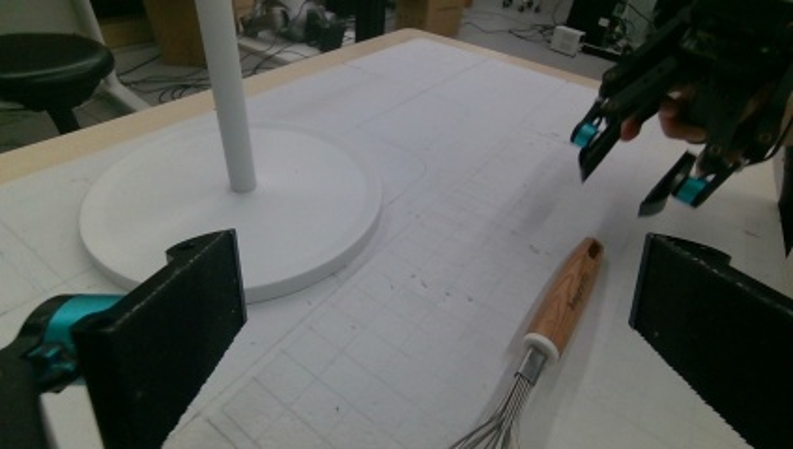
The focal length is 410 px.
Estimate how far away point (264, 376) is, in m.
0.203
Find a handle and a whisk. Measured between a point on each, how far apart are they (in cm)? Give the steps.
Handle: pixel (565, 300), depth: about 23.1 cm
Whisk: pixel (554, 322), depth: about 21.7 cm
Offset across the image: about 1.5 cm
Depth offset = 23.1 - 21.7 = 1.4 cm
Total distance = sqrt(offset across the image^2 + depth offset^2) = sqrt(1.5^2 + 1.4^2) = 2.1 cm
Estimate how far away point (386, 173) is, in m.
0.357
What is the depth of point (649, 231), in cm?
32.9
